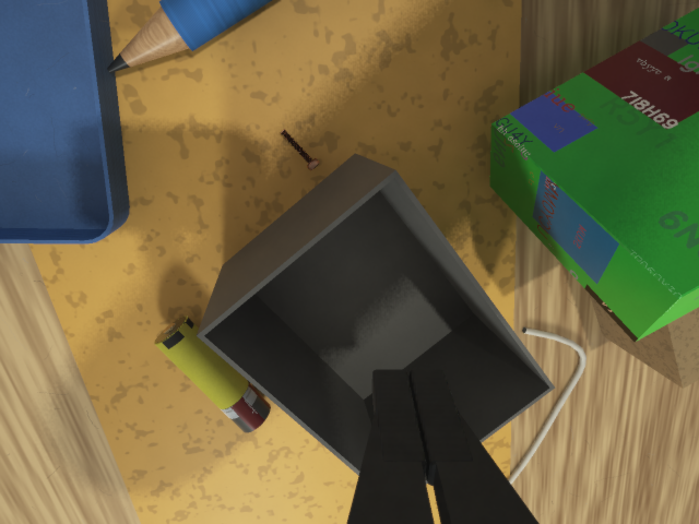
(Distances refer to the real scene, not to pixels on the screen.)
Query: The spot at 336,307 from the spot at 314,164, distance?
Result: about 0.07 meters
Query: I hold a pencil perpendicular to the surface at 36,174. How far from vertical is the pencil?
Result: about 0 deg
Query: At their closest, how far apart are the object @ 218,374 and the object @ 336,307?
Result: about 0.03 meters
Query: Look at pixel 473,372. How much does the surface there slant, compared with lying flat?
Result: about 90 deg
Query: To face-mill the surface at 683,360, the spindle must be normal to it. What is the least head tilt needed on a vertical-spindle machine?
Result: about 1 deg
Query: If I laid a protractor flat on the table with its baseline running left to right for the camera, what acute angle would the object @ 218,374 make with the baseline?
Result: about 57 deg
